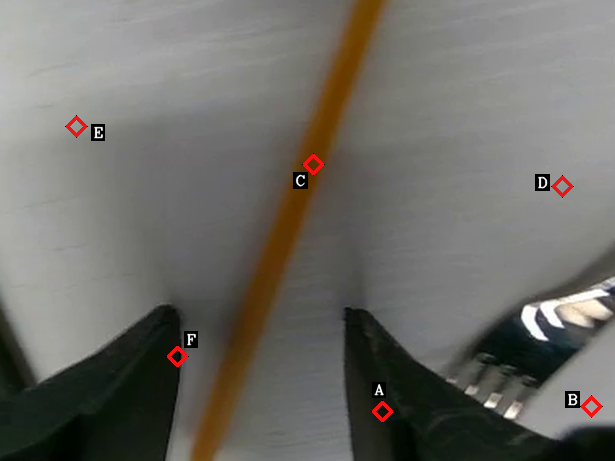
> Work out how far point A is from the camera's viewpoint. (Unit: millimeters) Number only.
88
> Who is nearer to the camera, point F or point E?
point E
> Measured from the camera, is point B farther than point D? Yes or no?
Yes
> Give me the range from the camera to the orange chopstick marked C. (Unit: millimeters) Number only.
127
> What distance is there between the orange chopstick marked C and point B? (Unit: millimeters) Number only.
101
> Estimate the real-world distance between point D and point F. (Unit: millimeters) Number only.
91
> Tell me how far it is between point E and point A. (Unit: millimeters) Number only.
80
